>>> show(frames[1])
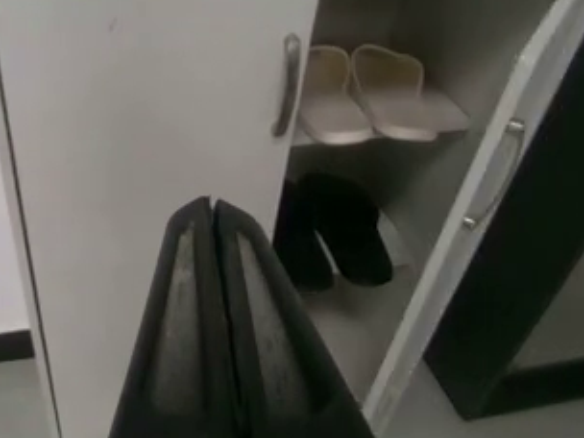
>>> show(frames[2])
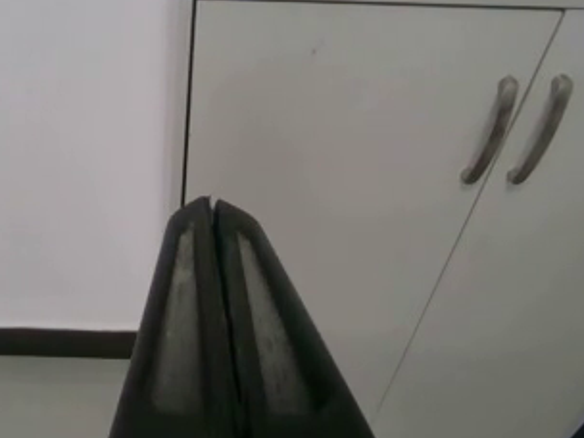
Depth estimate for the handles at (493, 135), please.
47.3 centimeters
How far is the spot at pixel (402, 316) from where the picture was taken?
61.0 centimeters
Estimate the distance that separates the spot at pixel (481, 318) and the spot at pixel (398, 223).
15.8 centimeters
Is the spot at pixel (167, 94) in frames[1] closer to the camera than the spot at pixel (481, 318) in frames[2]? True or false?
true
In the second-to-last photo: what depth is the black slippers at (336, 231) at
80.6 centimeters
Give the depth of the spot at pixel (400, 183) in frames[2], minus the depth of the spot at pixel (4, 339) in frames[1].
-39.9 centimeters
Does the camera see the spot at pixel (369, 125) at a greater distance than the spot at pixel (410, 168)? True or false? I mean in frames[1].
false
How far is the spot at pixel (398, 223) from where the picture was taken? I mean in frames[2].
52.7 centimeters
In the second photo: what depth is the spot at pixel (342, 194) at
49.4 centimeters
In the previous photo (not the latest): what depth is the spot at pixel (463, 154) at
70.5 centimeters
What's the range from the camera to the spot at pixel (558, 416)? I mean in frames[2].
75.5 centimeters
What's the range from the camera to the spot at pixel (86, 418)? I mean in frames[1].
68.2 centimeters
